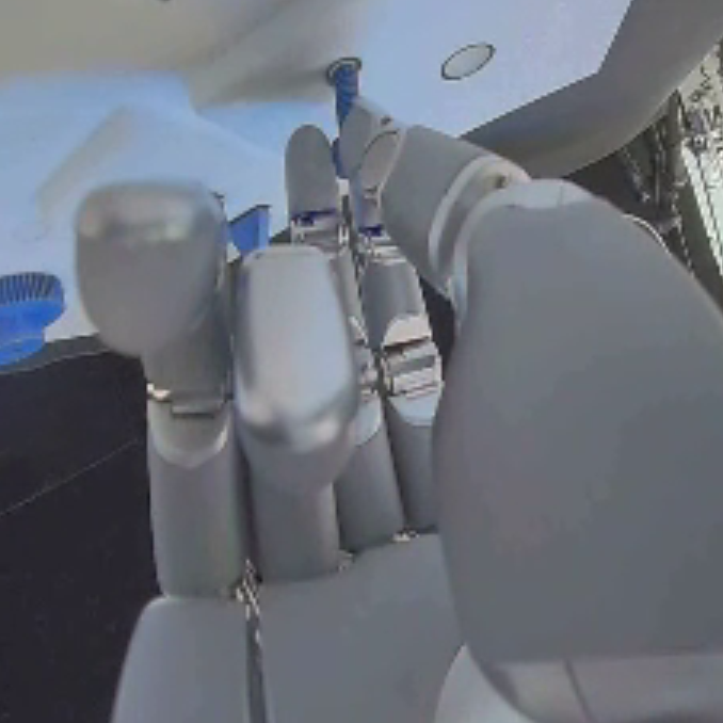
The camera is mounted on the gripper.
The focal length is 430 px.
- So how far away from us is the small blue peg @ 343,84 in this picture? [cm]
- Maybe 12.2 cm.
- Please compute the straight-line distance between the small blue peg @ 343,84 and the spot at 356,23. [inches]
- Approximately 0.7 in.
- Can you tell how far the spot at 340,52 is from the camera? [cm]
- The depth is 11.9 cm.
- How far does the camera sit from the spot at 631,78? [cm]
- The depth is 25.2 cm.
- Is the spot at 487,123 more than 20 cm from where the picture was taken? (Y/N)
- Y
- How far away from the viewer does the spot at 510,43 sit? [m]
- 0.150 m or so.
